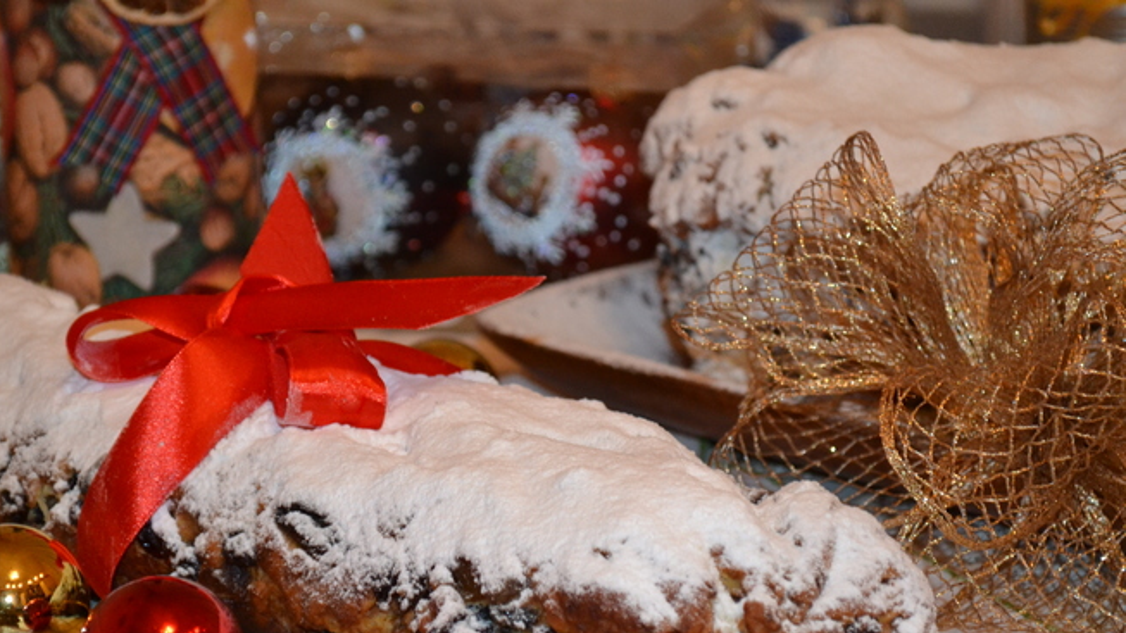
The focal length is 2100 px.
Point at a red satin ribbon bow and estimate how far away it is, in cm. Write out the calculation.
Location: (249, 364)
Endpoints: (80, 513), (538, 278)
Span in the image = √((538 - 80)² + (513 - 278)²) = 515 px
Actual span ≈ 14.1 cm
Depth = focal length × actual span / span in the image = 2100 × 14.1 / 515 = 57.5 cm
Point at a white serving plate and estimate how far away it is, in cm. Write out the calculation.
Location: (618, 349)
Endpoints: (490, 307), (738, 404)
Span in the image = √((738 - 490)² + (404 - 307)²) = 266 px
Actual span ≈ 9.2 cm
Depth = focal length × actual span / span in the image = 2100 × 9.2 / 266 = 72.6 cm
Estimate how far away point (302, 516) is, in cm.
54.4
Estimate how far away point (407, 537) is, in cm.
53.0
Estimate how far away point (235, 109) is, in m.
0.75
